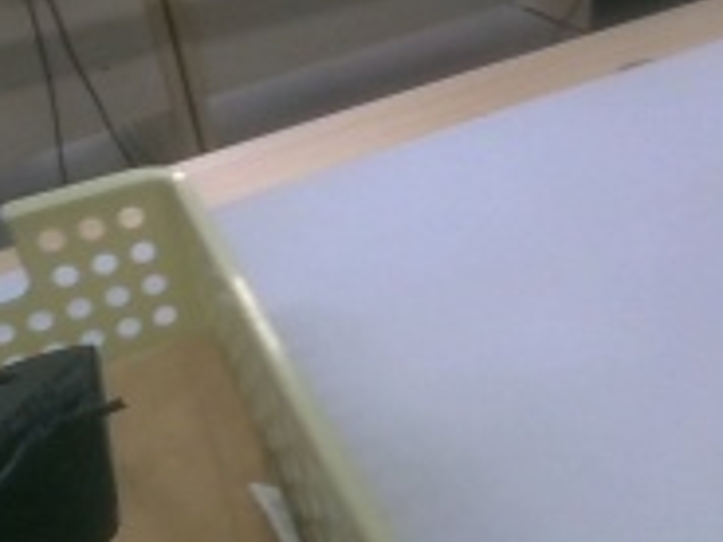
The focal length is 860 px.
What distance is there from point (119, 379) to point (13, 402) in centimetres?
24.4

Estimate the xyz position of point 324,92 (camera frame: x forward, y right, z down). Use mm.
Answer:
(1765, -72, -360)

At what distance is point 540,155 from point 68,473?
0.417 metres

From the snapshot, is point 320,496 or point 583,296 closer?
point 320,496

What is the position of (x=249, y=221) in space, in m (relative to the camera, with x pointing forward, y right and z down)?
(0.445, -0.057, -0.025)

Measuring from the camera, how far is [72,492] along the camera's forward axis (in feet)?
0.272

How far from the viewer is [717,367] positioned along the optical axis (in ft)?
1.073

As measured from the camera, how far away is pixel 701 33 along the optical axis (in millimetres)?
637

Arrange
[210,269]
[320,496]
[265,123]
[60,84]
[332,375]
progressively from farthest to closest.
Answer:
[265,123], [60,84], [332,375], [210,269], [320,496]

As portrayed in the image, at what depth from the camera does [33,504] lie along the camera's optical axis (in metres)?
0.077

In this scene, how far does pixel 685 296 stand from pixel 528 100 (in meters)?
0.249

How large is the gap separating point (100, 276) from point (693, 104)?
0.354 metres

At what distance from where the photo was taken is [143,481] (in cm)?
27.8

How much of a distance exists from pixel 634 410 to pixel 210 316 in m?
0.163

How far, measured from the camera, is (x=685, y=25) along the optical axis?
0.653 meters

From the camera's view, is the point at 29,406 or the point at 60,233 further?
the point at 60,233

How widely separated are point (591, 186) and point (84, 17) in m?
1.191

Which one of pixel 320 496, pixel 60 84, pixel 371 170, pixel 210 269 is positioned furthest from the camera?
pixel 60 84

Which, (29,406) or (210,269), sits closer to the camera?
(29,406)

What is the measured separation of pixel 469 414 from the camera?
0.321m

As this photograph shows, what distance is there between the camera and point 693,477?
28.5 centimetres

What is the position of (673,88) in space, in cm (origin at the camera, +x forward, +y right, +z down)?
(51.8, 19.1, -11.1)

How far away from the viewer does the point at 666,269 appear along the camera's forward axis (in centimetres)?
38.0
